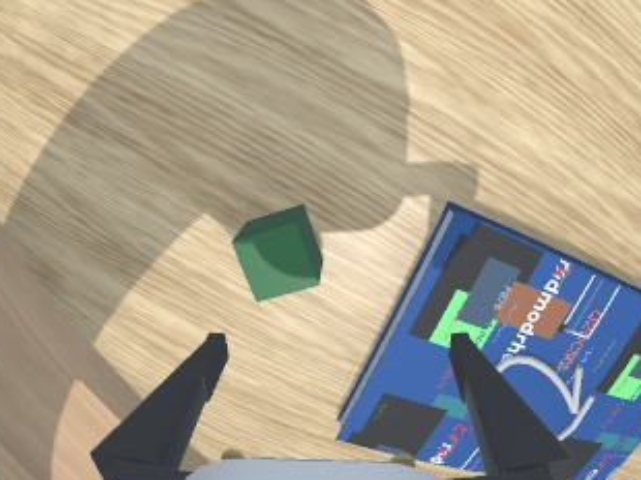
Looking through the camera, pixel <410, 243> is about 20.0 centimetres away.
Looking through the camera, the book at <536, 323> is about 19.1 centimetres away.
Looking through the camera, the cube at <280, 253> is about 17.5 centimetres away.
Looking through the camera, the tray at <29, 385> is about 25.1 centimetres away.
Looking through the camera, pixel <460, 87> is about 17.4 centimetres away.
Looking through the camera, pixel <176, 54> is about 17.8 centimetres away.
